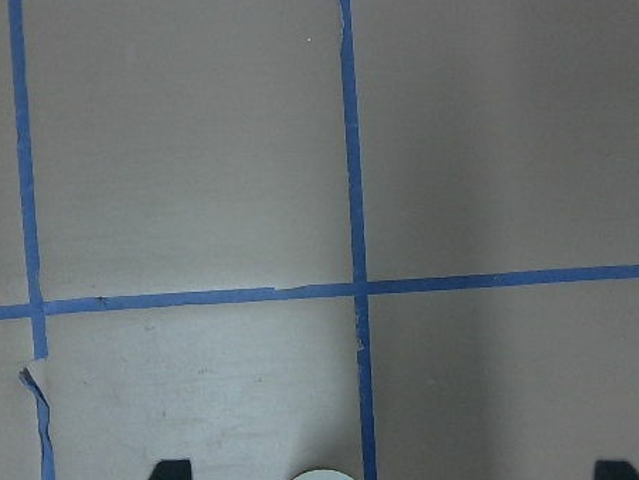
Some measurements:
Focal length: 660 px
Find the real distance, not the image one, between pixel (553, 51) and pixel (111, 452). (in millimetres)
441
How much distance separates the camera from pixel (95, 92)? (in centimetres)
48.3
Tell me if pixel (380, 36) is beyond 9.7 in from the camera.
yes
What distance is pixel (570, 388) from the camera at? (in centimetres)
48.7
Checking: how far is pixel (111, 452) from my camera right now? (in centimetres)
49.3
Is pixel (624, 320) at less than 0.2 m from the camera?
no
